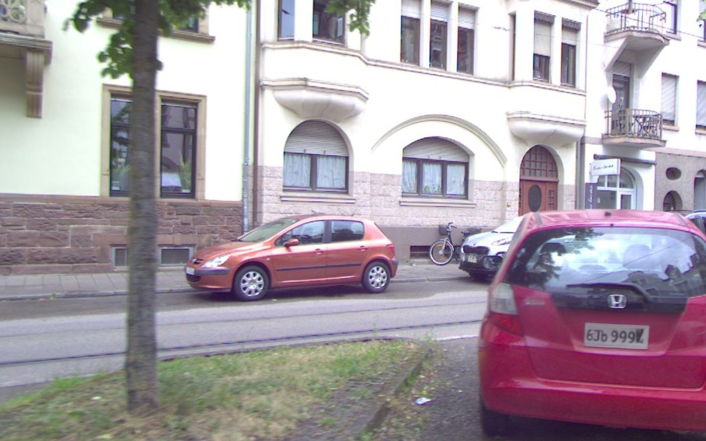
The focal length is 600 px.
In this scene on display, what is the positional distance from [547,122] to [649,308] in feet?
54.0

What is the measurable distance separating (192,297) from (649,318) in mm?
8282

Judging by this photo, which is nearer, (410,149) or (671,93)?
(410,149)

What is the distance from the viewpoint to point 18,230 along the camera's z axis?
12833mm

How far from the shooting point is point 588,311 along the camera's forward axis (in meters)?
3.51

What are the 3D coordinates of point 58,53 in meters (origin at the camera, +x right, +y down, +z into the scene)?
(-6.27, -3.43, 13.18)

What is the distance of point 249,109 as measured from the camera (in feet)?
49.7

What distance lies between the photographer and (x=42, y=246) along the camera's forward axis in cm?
1305

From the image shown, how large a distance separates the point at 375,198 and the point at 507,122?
5.13m

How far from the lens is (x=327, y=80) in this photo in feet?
49.8

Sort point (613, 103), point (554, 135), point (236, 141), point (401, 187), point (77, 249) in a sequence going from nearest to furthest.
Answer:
point (77, 249) → point (236, 141) → point (401, 187) → point (554, 135) → point (613, 103)

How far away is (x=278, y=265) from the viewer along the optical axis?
1105cm

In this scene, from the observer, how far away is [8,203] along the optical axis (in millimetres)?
12783

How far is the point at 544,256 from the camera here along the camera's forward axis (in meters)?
4.88

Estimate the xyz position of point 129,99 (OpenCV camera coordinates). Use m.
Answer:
(-1.29, -0.68, 3.57)

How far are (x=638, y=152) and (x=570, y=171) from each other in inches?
140

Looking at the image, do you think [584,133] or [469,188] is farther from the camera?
[584,133]

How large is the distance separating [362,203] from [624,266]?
1199 cm

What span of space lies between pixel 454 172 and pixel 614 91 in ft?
27.7

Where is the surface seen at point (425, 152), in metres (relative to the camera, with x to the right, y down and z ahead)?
(2.18, -1.97, 17.98)

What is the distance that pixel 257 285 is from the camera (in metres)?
11.0

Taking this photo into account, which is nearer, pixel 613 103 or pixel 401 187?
pixel 401 187

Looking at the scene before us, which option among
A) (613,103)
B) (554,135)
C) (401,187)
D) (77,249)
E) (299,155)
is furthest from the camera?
(613,103)
